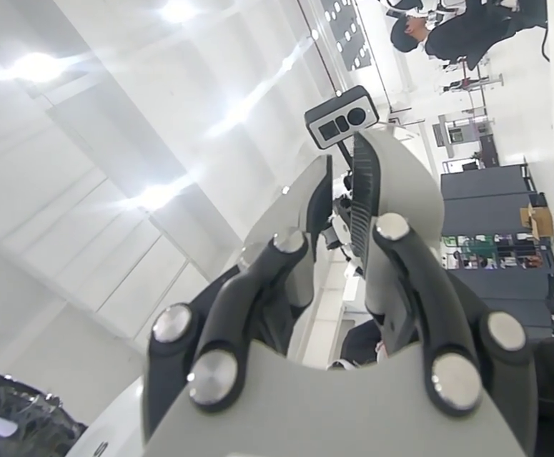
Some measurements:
Q1. What distance separates point (304, 19) from the camera (feet)? Round it.
A1. 20 ft

Q2. What distance separates point (272, 63) from the camera (feet)? Round it.
A2. 20 ft

Q3. What distance separates point (127, 259) from the camera (feet)? Round it.
A3. 18 ft

Q4. What distance separates point (46, 353) from the camera (feet)? Round it.
A4. 17 ft

Q5. What distance separates point (83, 259) from the camera (feet)? Round it.
A5. 17 ft

Q6. What distance separates point (46, 107) from the camera (feet)? Round it.
A6. 15 ft

